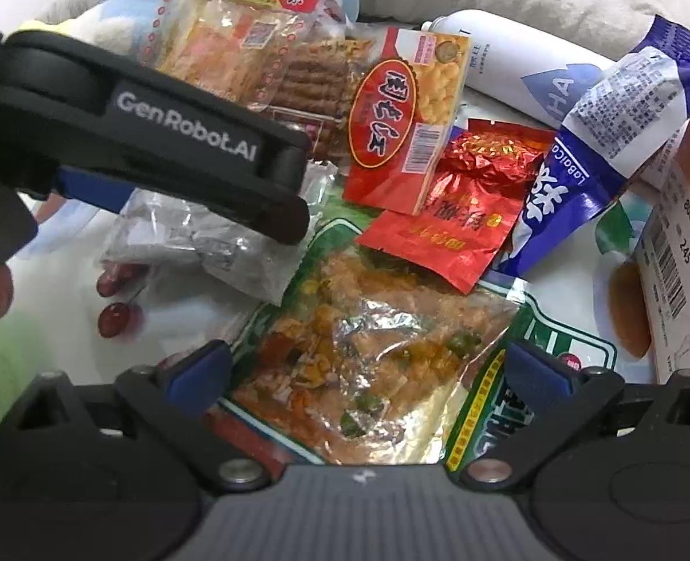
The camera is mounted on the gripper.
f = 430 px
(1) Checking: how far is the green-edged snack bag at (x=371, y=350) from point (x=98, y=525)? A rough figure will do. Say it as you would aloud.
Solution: Twelve centimetres
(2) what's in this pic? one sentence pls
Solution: A black gripper with blue pads is over a pile of packaged snacks on a patterned surface, with a clear-front food packet between its jaws.
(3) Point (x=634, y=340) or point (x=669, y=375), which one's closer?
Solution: Point (x=669, y=375)
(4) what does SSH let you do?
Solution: securely log in to a remote machine
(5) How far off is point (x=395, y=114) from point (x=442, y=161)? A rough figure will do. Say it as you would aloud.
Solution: Three centimetres
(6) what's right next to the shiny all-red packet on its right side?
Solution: a blue and white wrapper
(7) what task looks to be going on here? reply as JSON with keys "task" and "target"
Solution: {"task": "picking up or placing a food packet", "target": "green-edged packet with a clear window"}
